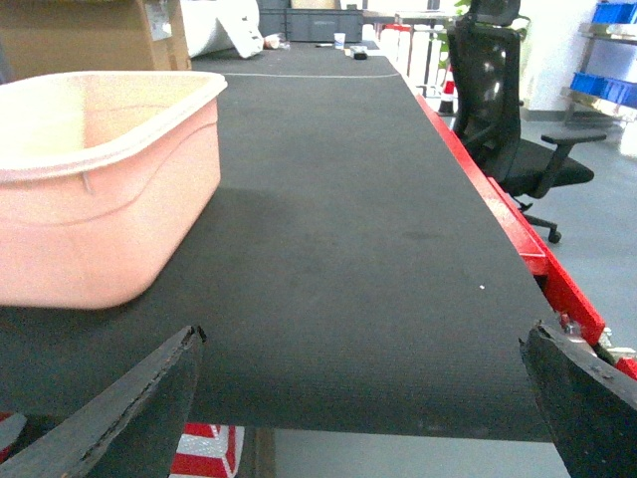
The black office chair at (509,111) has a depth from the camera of 150 centimeters.
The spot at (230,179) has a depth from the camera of 60 centimeters.
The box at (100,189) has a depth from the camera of 27 centimeters.
